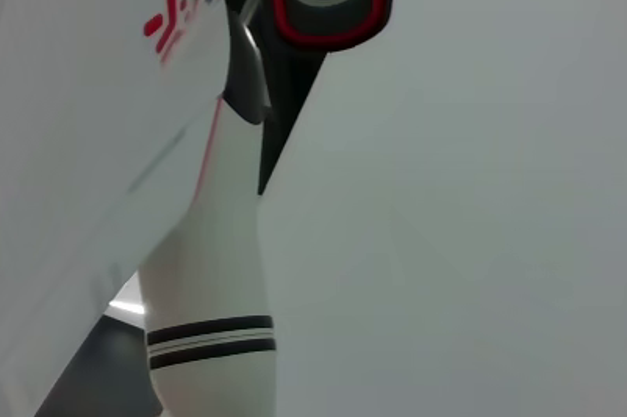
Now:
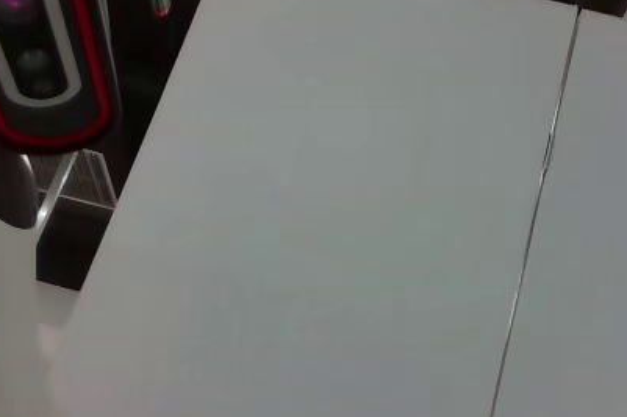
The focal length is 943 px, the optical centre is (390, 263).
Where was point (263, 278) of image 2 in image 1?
[440, 182]
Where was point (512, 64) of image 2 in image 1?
out of view
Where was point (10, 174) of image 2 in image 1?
[245, 65]
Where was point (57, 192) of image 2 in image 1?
hidden
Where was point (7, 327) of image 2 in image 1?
[238, 212]
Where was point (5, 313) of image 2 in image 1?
[237, 199]
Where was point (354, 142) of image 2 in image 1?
[541, 50]
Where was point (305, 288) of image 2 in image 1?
[481, 195]
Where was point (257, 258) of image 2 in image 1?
[435, 161]
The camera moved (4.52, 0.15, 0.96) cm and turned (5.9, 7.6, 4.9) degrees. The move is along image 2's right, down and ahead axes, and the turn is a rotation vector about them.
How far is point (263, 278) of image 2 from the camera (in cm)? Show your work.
Match in image 1: (440, 182)
Lens distortion: small
With the camera's turn undone = (440, 182) rotated by (-5.9, -7.6, -4.9) degrees = (312, 281)
Disparity in x = 312 - 263 = 49 px
Pixels from centre = 312 - 390 = -78 px
Depth = (focal length * move right - pixels from centre * move ahead) / disparity = (943 * 4.52 - (-78) * 0.96) / 49 = (4262.36 - (-74.88)) / 49 = 4337.24 / 49 = 88.5 cm
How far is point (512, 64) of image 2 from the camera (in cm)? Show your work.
Match in image 1: out of view, so can't triangulate
Depth by eye ~ 100.4 cm
